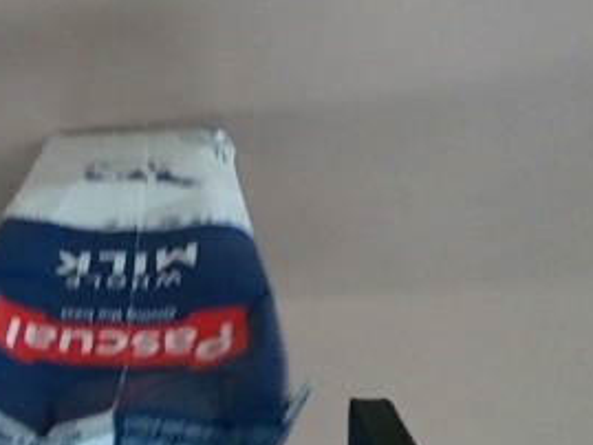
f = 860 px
### Locate the milk and estimate the distance from the camera (cm).
x=115, y=377, 15.8cm

